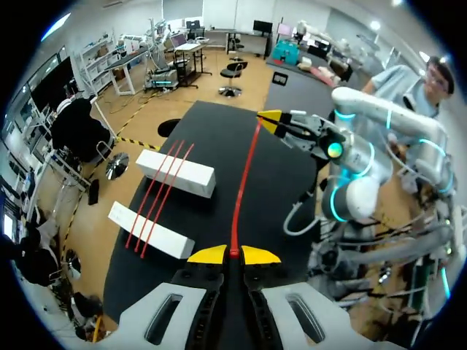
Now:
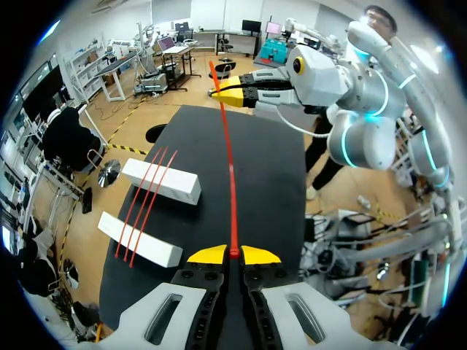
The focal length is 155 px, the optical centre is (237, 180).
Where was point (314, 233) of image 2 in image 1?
[320, 234]
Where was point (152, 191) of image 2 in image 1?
[167, 183]
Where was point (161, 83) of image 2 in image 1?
[172, 79]
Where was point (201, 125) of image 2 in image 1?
[216, 121]
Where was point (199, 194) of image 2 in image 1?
[213, 188]
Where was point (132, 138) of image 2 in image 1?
[142, 132]
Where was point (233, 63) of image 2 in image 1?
[245, 63]
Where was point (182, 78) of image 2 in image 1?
[193, 75]
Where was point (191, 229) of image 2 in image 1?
[205, 222]
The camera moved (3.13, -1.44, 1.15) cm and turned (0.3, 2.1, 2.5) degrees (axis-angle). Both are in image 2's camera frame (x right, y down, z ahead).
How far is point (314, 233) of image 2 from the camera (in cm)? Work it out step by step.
Same point in image 1: (320, 234)
Lens distortion: too large to triangulate
Depth by eye ≈ 110.2 cm
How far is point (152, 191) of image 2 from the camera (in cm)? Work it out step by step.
Same point in image 1: (167, 183)
Lens distortion: too large to triangulate
Depth by eye ≈ 50.4 cm
